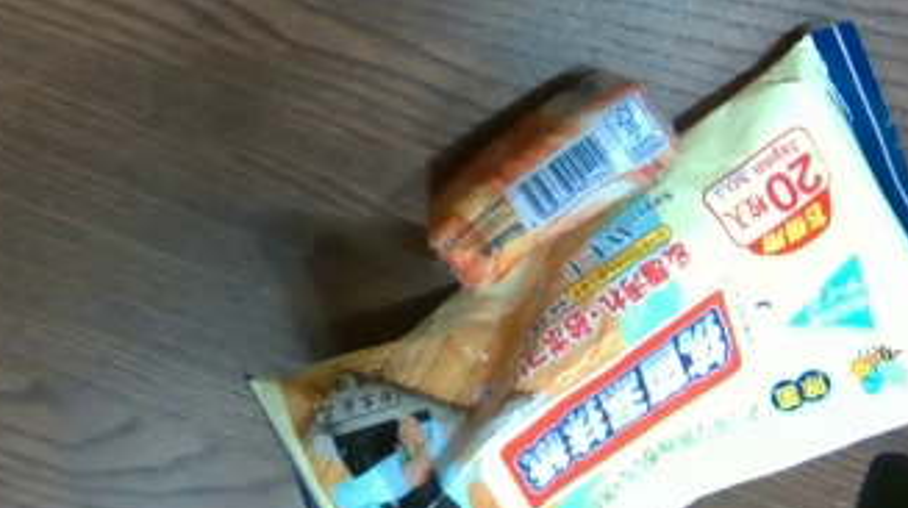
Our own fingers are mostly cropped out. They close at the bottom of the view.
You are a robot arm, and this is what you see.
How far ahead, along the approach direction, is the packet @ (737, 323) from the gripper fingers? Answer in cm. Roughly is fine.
16 cm
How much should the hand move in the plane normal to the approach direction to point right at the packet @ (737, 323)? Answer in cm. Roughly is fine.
right: 12 cm, then down: 9 cm
